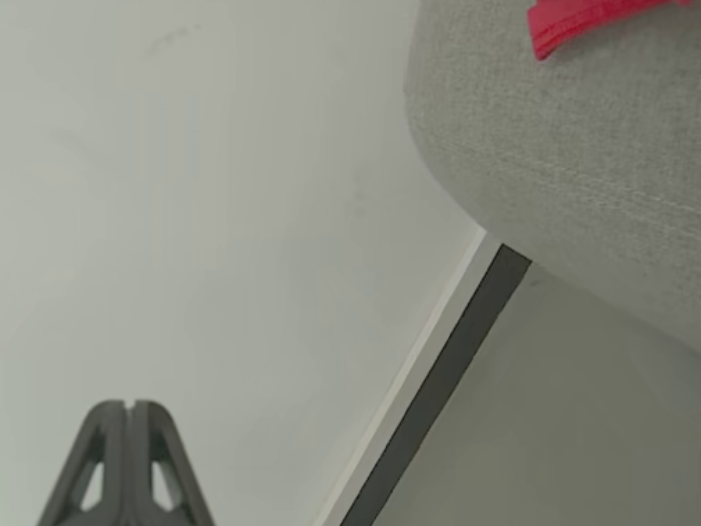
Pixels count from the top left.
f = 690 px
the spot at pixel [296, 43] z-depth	62.5 centimeters
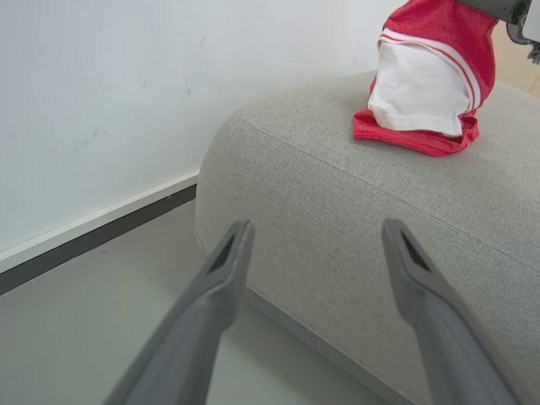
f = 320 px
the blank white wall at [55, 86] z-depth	44.5 centimeters
